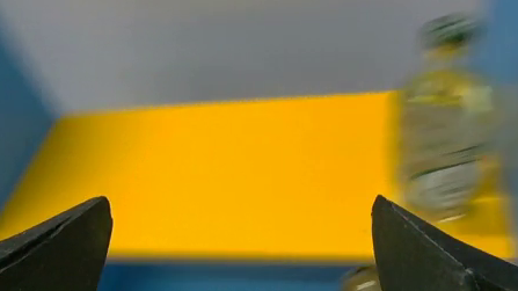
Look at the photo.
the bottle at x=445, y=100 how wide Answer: 58 millimeters
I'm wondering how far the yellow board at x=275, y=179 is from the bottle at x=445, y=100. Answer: 185 millimeters
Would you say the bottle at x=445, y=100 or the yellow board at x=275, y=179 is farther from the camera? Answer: The yellow board
